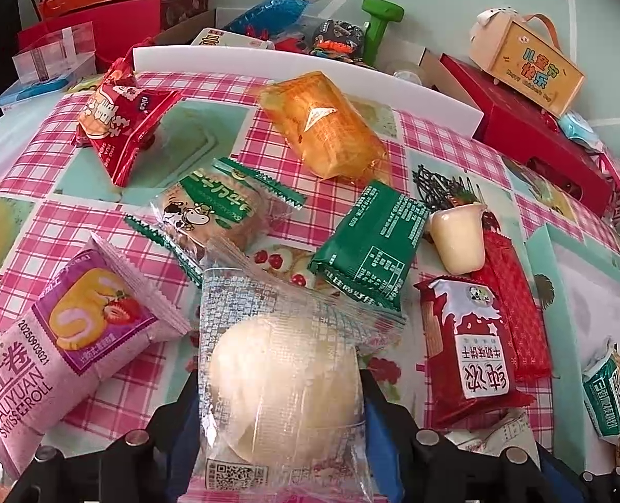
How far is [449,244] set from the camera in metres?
0.181

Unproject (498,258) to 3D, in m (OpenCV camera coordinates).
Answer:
(0.135, 0.000, 0.201)

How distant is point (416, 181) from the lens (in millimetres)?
236

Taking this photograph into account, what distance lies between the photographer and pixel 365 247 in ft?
0.510

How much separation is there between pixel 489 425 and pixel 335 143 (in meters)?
0.175

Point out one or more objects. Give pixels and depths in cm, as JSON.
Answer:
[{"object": "round pale bun", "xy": [282, 388], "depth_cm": 8.5}, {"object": "jelly cup", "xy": [457, 240], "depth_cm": 17.8}, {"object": "pink Swiss roll packet", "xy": [67, 344], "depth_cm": 8.6}]

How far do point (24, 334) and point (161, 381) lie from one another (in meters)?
0.063

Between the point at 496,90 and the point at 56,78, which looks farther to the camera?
the point at 496,90

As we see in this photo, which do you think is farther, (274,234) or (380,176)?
(380,176)

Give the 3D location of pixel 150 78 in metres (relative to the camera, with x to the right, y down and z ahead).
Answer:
(-0.143, -0.171, 0.243)

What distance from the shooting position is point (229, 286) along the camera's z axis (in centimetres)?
10.5

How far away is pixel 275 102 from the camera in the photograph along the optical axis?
0.661ft

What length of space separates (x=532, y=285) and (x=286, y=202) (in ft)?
0.659

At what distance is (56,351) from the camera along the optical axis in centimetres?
8.3

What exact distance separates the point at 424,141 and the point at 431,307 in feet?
0.576

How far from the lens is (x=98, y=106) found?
14.9 cm

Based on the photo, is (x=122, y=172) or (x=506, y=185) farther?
(x=506, y=185)

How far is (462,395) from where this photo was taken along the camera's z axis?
121 millimetres
